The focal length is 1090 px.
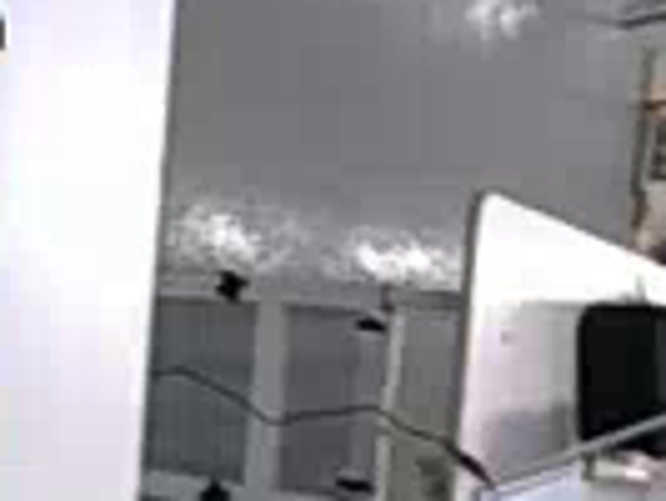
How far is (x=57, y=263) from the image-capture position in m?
0.510

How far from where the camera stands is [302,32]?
7.112ft

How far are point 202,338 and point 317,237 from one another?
44.6 centimetres

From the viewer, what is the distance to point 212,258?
1940 mm

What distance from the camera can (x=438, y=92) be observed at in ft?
8.978

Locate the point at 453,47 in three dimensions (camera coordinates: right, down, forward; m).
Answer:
(0.309, -0.511, 2.798)

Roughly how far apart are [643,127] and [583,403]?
3253 millimetres

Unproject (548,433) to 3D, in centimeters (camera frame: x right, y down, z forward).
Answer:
(28.0, 23.9, 138.4)

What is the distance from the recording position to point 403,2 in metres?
2.525

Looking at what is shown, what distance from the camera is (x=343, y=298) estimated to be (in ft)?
4.414

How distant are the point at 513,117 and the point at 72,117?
2772 millimetres

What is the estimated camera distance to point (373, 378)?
8.050 feet

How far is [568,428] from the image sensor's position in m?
1.472

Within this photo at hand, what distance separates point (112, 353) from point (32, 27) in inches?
6.30

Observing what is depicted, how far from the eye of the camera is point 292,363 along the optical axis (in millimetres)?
2156

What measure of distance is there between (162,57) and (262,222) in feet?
4.957

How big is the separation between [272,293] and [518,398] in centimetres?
34.8

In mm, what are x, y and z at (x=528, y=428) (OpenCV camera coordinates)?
(242, 221, 1316)
